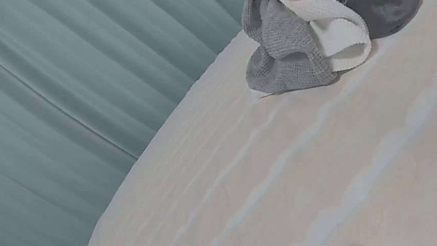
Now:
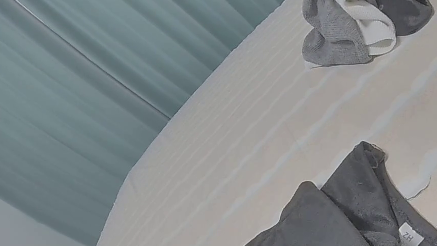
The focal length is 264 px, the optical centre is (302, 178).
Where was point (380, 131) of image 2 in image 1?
[358, 210]
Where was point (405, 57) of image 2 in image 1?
[388, 69]
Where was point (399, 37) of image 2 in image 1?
[376, 40]
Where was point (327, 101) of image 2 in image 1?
[275, 148]
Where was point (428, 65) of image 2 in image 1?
[430, 79]
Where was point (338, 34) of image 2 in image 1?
[283, 46]
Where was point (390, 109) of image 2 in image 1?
[372, 166]
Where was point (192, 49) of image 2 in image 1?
[155, 84]
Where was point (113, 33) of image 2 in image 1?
[72, 72]
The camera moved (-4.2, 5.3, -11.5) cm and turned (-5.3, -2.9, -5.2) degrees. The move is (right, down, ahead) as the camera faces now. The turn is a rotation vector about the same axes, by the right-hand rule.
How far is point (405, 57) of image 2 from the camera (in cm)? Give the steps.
Same point in image 1: (388, 69)
Lens distortion: too large to triangulate
Depth by eye ≈ 28.0 cm
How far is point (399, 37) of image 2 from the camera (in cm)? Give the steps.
Same point in image 1: (376, 40)
Lens distortion: too large to triangulate
Depth by eye ≈ 31.1 cm
